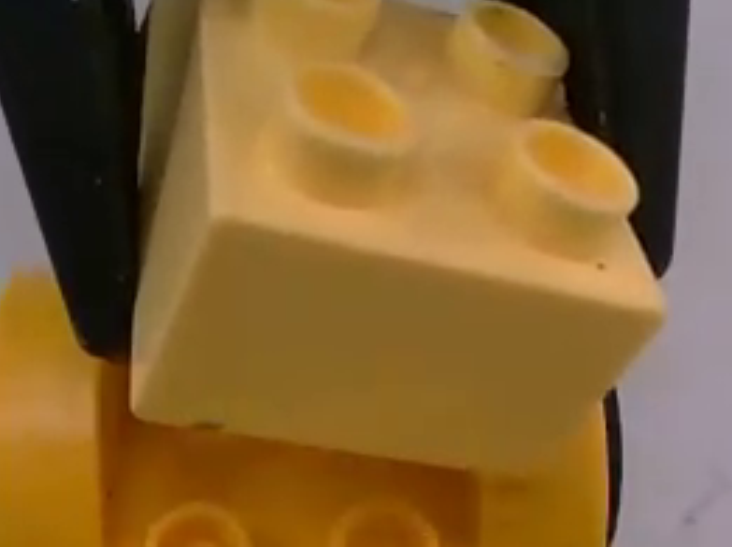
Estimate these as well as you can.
Q1. From the camera's viewpoint, is the point at (705, 144) closer in than the point at (231, 122)? Reply YES or NO.
A1. NO

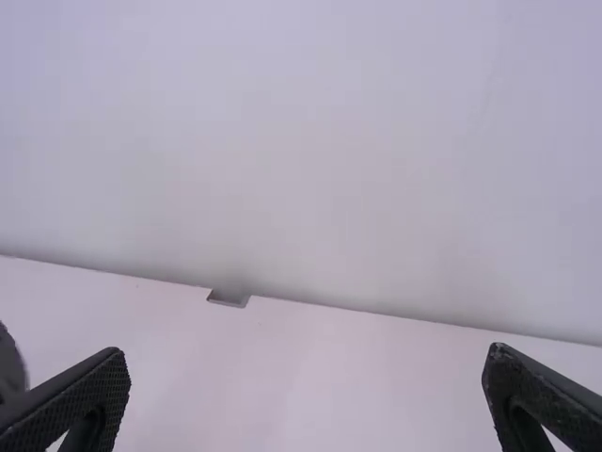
Q2. From the camera's viewpoint, is the point at (330, 298) closer in than the point at (503, 279)? Reply YES or NO.
A2. NO

